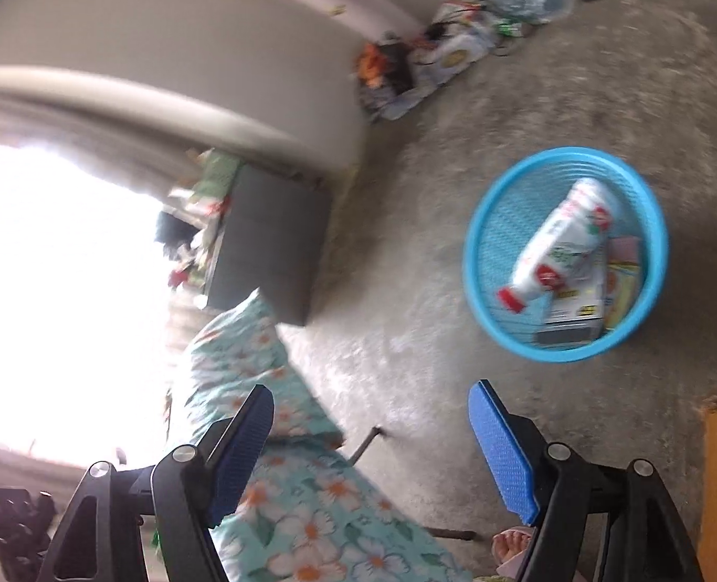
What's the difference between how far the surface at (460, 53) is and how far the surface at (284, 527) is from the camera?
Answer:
50.7 cm.
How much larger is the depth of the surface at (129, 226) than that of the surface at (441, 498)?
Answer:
137.3 cm.
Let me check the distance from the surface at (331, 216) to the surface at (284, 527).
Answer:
119.0 cm.
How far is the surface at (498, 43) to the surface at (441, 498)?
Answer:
120.9 cm.
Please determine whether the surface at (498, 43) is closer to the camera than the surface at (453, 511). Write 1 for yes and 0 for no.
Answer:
0
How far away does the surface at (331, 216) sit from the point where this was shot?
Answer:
130.7 cm.
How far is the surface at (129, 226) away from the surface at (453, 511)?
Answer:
254.7 cm.
